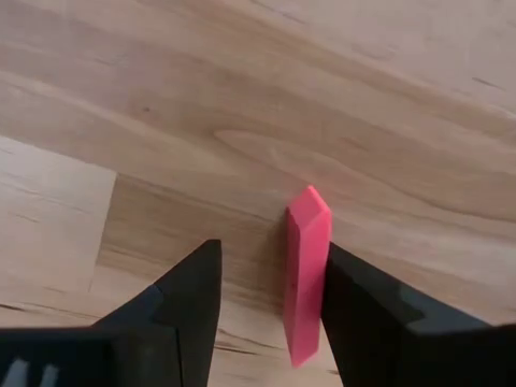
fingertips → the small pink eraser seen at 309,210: 2.4 cm
